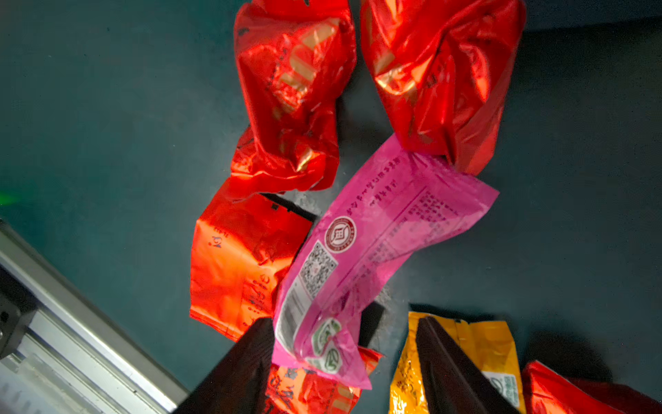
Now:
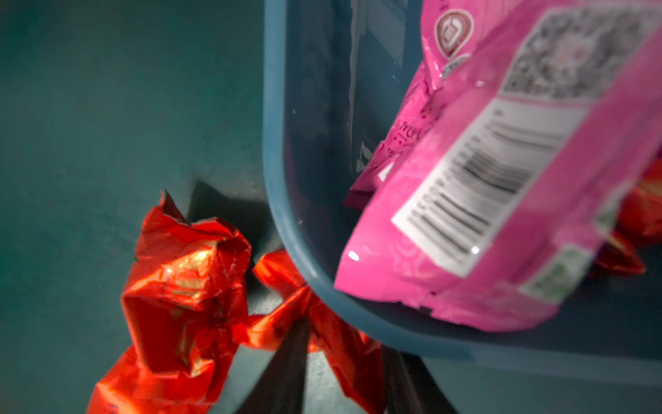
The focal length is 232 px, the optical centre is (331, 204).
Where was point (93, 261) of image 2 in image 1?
[163, 120]
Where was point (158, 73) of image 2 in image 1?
out of view
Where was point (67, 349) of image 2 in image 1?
[154, 215]
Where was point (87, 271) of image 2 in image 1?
[158, 132]
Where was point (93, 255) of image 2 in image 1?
[161, 113]
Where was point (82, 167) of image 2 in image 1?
[132, 13]
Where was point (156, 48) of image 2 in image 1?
out of view
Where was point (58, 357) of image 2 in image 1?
[147, 224]
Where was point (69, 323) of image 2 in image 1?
[150, 188]
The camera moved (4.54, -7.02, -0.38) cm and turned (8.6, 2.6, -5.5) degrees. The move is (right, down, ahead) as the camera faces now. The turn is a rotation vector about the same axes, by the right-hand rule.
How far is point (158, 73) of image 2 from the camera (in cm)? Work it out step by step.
Match in image 1: out of view, so can't triangulate
Depth ≈ 13.8 cm
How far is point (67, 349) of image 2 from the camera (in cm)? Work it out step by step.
Match in image 1: (154, 215)
Lens distortion: small, but non-square pixels can throw off triangulation
Depth ≈ 15.0 cm
